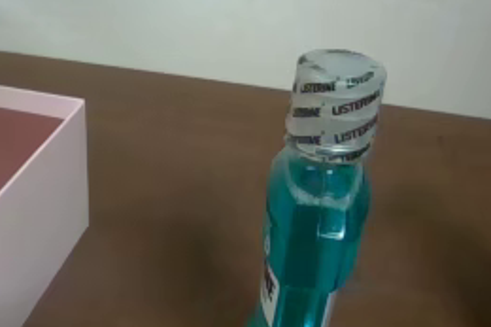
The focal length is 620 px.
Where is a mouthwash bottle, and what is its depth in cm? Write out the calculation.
Pixel: (318, 189)
Opposite edges: (262, 243), (356, 257)
Size in pixels = √((356 - 262)² + (257 - 243)²) = 95 px
Real size ≈ 3.4 cm
Distance from the camera = focal length · real size / size in pixels = 620 · 3.4 / 95 = 22.2 cm
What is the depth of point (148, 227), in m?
0.415
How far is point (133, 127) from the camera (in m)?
0.541
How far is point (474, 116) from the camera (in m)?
0.603
